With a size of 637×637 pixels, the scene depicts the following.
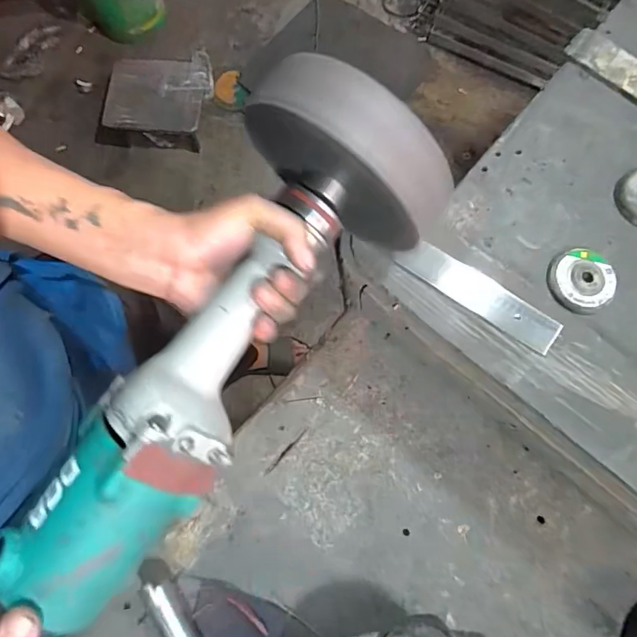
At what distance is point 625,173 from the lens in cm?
61.3

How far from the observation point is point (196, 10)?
6.256 feet

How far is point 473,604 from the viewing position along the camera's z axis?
0.490 m

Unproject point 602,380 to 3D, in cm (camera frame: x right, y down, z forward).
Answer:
(25.0, 5.4, 40.0)

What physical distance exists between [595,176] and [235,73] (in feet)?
4.890

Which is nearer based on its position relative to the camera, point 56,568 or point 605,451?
point 56,568

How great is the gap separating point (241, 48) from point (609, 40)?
1.592 metres

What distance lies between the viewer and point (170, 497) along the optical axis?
0.991 ft

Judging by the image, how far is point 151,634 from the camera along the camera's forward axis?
0.490 metres

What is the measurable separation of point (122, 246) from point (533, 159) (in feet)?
1.840

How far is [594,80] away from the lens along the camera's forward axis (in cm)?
65.4

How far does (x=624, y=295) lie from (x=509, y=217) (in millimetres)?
175

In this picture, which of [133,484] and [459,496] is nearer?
[133,484]

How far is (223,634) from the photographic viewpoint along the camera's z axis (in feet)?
1.571

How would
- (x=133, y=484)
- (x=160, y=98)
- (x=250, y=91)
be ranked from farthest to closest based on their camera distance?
(x=250, y=91) → (x=160, y=98) → (x=133, y=484)

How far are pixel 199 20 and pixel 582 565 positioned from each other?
2221 millimetres

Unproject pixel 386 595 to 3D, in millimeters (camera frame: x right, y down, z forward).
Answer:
(74, 302, 494)

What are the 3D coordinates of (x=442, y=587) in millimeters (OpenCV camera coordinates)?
(135, 294, 496)

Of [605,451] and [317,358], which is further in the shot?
[317,358]

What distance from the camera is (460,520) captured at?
0.513 metres

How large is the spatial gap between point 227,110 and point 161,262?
5.242ft

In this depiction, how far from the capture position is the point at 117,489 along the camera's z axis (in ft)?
0.912

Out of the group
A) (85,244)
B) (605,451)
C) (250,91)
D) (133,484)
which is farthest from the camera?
(250,91)
